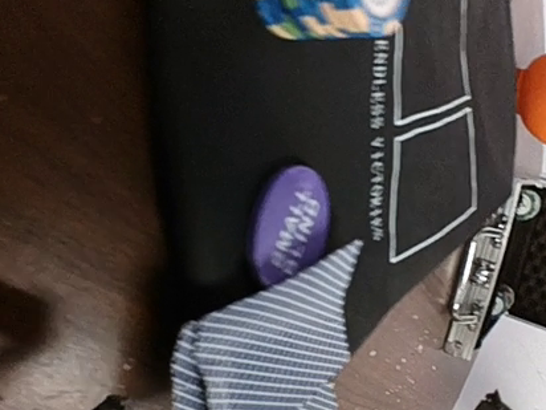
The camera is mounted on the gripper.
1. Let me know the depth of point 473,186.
Roughly 28.6 cm from the viewpoint.
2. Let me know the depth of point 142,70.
Roughly 10.3 cm from the viewpoint.
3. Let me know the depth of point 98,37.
Roughly 9.2 cm from the viewpoint.
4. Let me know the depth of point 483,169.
Roughly 29.4 cm from the viewpoint.
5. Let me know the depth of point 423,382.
Roughly 43.1 cm from the viewpoint.
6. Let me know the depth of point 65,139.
Roughly 9.3 cm from the viewpoint.
